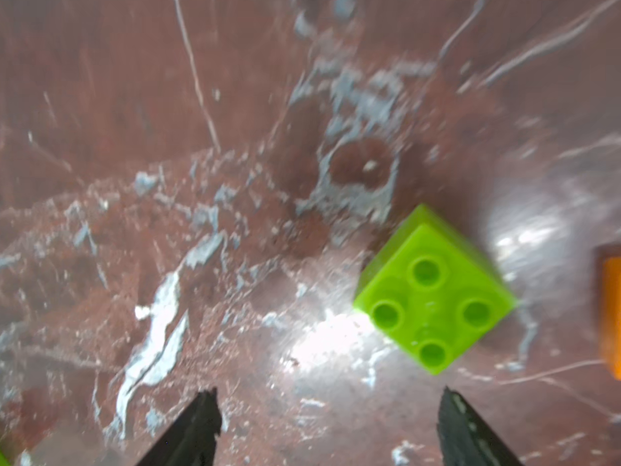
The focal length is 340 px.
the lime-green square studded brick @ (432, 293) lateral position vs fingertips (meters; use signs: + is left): -0.03
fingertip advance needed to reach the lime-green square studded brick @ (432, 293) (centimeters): 1
